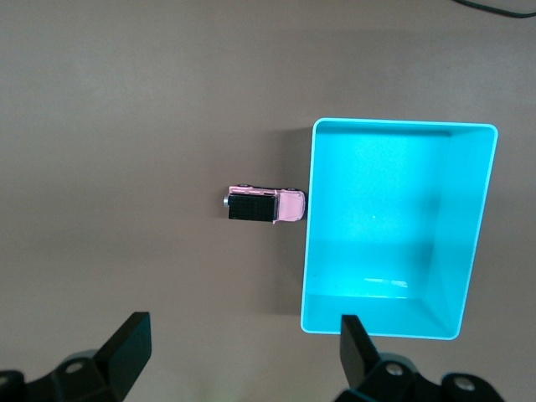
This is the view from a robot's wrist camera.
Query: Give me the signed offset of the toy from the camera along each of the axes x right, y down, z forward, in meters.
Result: -0.012, 0.004, 0.498
